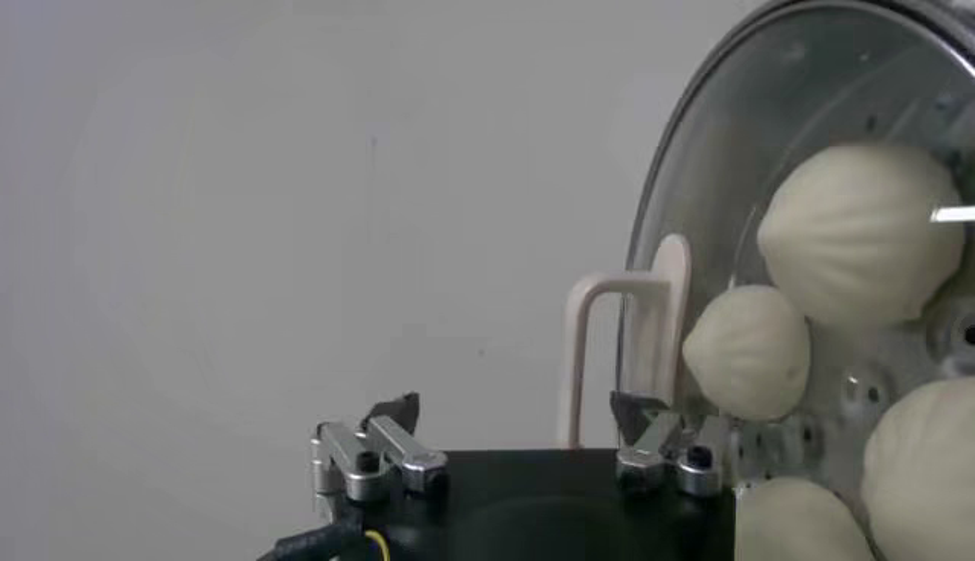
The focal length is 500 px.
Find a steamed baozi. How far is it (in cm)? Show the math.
Position in the image: (861, 258)
Edge pixels: (860, 145), (860, 323)
Size in pixels = 323 - 145 = 178 px
Real size ~ 7.1 cm
Distance from the camera = focal length * real size / size in pixels = 500 * 7.1 / 178 = 19.9 cm
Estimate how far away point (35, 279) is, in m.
0.546
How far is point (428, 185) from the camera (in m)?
0.552
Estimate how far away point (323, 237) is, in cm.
55.4
